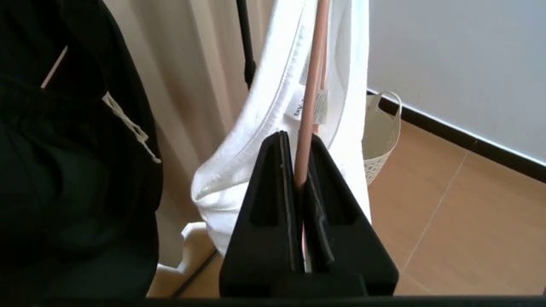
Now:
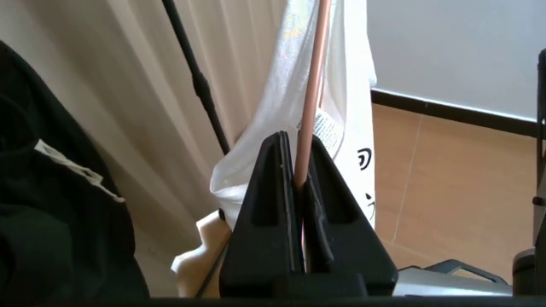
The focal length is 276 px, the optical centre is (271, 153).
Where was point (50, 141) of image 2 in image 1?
[114, 93]
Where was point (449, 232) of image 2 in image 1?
[465, 277]
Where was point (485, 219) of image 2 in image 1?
[509, 275]
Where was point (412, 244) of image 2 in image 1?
[422, 277]
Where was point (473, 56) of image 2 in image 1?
[543, 102]
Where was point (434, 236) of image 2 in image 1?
[448, 276]
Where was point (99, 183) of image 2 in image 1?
[144, 141]
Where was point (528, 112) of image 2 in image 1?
out of view
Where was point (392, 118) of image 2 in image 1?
[435, 146]
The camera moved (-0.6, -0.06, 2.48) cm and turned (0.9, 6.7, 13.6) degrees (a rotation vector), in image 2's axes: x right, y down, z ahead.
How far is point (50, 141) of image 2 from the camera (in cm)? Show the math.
In image 1: (114, 93)
Lens distortion: small
With the camera's turn undone = (114, 93) rotated by (-0.9, -6.7, -13.6) degrees = (58, 138)
Parallax in x = 58 − 50 = 8 px, too small to triangulate
Depth ≈ 36.9 cm
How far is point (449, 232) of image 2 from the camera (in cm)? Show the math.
In image 1: (465, 277)
Lens distortion: small
With the camera's turn undone = (465, 277) rotated by (-0.9, -6.7, -13.6) degrees = (443, 230)
Parallax in x = 443 − 449 = -6 px, too small to triangulate
Depth ≈ 111.4 cm
